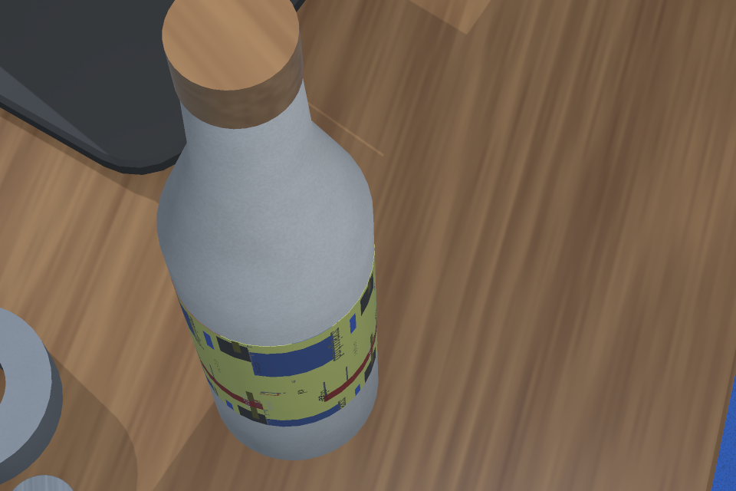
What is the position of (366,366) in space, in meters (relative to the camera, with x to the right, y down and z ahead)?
(0.000, 0.039, 0.475)

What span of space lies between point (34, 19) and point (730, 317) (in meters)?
0.295

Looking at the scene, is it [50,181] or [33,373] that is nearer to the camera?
[33,373]

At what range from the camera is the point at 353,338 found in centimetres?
43.7

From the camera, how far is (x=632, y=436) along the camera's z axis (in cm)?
51.8

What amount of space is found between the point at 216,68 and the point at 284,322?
0.101 metres

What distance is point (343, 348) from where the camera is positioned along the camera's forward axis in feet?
1.432

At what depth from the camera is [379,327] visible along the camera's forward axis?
1.760 feet

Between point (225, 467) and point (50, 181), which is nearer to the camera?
point (225, 467)

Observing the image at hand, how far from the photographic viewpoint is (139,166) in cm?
55.7

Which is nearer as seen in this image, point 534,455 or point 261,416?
point 261,416

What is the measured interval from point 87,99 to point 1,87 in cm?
3.5

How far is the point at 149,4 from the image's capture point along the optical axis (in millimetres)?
585

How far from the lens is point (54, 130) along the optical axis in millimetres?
563

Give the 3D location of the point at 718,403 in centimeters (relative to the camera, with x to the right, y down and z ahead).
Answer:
(12.6, 5.7, 52.2)

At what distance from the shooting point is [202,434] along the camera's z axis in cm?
52.1

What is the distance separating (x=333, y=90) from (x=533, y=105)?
8.0cm
